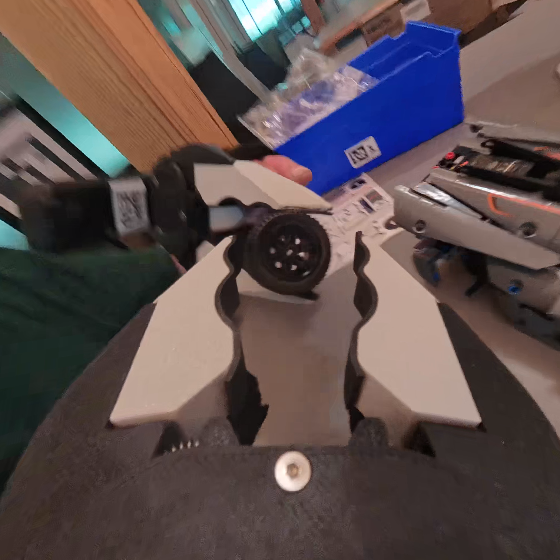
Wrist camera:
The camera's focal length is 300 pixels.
### The small black wheel near column 287, row 252 nearer to the lens than point column 477, row 126? Return a boolean.
true

### point column 511, row 358 further than 8 centimetres from cam
Return a boolean.
true

### Which one is less deep in the scene, point column 401, row 402 or point column 432, row 317? Reply in plain English.
Should be point column 401, row 402.

### Report the depth value at point column 467, row 480. Reply in plain English.
Point column 467, row 480 sits about 4.9 centimetres away.

### How far does point column 454, row 13 lie from the point of view of this shot? Reply in plain English.
About 64.3 centimetres from the camera.

